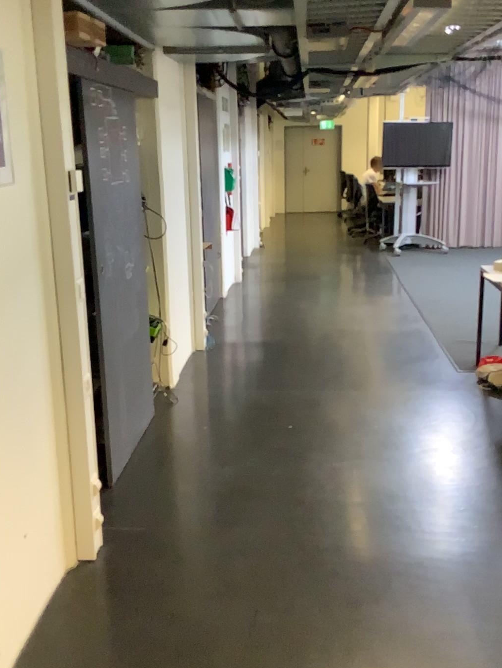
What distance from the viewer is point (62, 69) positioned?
9.08ft

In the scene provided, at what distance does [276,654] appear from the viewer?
2.51 meters

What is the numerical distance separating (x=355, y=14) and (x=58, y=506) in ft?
7.50

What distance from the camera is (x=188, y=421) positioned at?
15.2 ft

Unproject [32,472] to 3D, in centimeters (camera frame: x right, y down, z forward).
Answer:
(-74, 47, 266)

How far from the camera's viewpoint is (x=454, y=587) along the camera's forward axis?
2.85 metres

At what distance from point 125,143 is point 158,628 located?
7.46 feet

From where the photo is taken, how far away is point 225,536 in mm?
3287

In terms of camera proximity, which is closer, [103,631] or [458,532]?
[103,631]

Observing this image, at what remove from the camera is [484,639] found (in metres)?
2.55

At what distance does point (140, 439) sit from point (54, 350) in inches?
57.8

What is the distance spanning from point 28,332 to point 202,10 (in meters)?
1.68

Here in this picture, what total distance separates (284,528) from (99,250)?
5.00ft

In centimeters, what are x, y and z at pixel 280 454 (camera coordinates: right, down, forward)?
(16, 64, 413)

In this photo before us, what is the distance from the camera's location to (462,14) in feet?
11.1

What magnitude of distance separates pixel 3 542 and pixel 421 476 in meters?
2.12

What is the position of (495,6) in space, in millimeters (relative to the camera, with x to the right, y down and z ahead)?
(1016, -1361, 3223)

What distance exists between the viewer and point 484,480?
3.72 meters

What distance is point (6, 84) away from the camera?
242 centimetres
